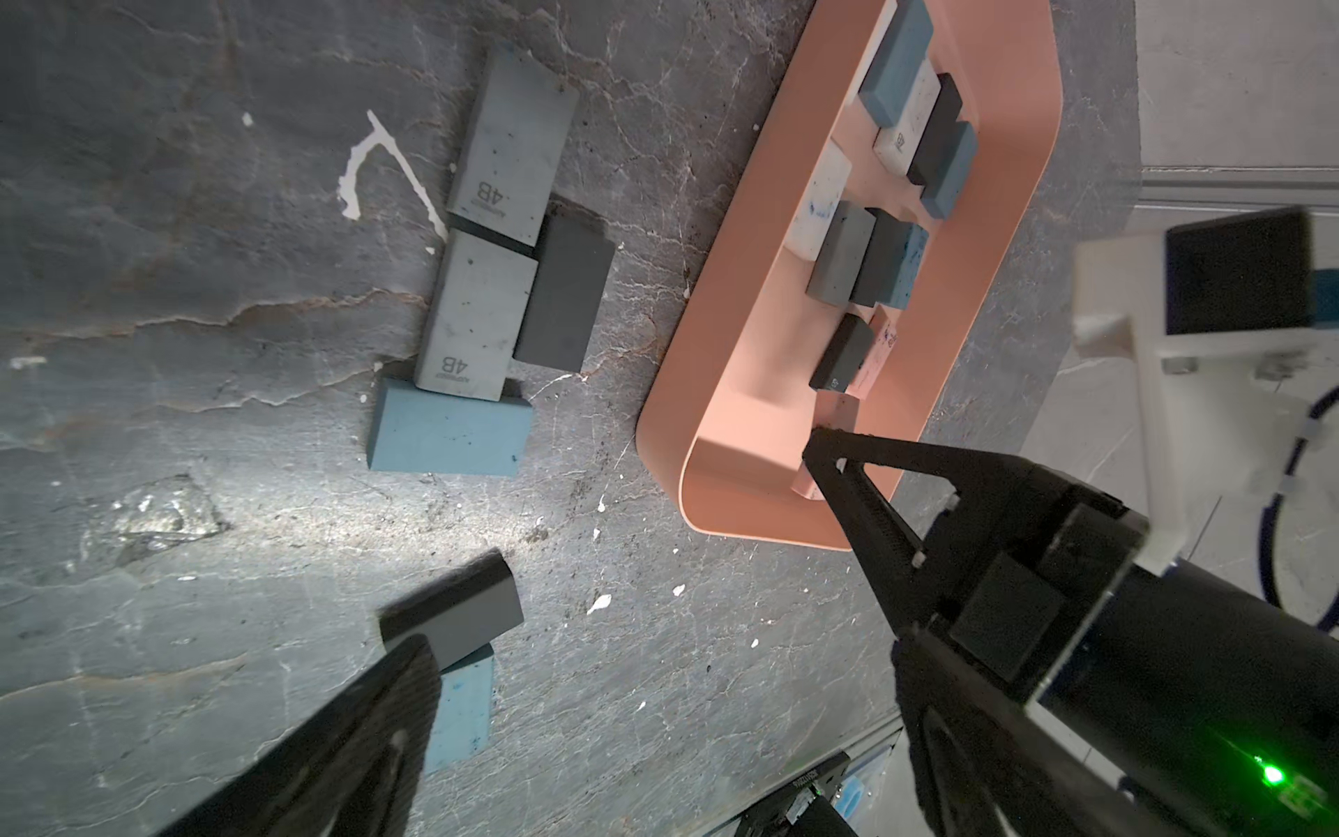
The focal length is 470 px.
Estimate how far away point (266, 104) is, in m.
0.105
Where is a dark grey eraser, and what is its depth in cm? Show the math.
Pixel: (574, 254)
Edge pixels: (532, 286), (599, 304)
Size in the image = √((599 − 532)² + (304 − 286)²) = 69 px
Actual size ≈ 2.3 cm
Depth = focal length × actual size ÷ size in the image = 470 × 2.3 ÷ 69 = 15.7 cm
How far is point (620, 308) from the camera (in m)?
0.179
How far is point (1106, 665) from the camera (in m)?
0.121
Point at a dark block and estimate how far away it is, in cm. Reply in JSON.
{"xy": [936, 141], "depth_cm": 24.9}
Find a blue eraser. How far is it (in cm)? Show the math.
Pixel: (434, 434)
Edge pixels: (373, 422), (523, 446)
Size in the image = √((523 − 373)² + (446 − 422)²) = 152 px
Actual size ≈ 4.4 cm
Depth = focal length × actual size ÷ size in the image = 470 × 4.4 ÷ 152 = 13.6 cm
